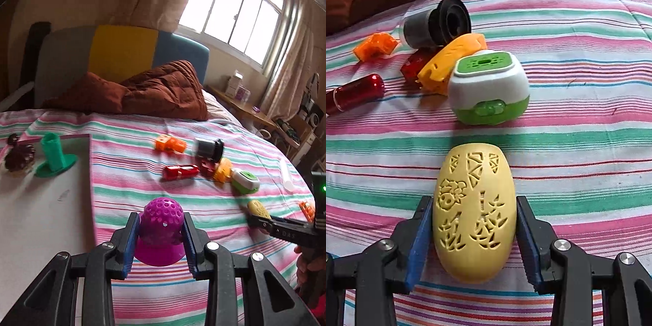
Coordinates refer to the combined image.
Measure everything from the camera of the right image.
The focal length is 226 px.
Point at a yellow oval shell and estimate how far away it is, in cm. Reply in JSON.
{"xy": [473, 217], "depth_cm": 9.6}
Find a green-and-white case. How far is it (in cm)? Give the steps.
Pixel: (488, 91)
Opposite edges: (448, 101), (526, 75)
Apparent span = √((526 - 448)² + (101 - 75)²) = 82 px
Real span ≈ 4.9 cm
Depth = focal length × real span / apparent span = 226 × 4.9 / 82 = 13.5 cm
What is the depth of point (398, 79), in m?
0.216
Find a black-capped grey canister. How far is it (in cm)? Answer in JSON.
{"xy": [438, 27], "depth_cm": 18.7}
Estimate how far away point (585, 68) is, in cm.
17.2
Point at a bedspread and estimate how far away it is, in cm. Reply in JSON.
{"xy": [621, 161], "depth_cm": 12.5}
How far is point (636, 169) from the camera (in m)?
0.119
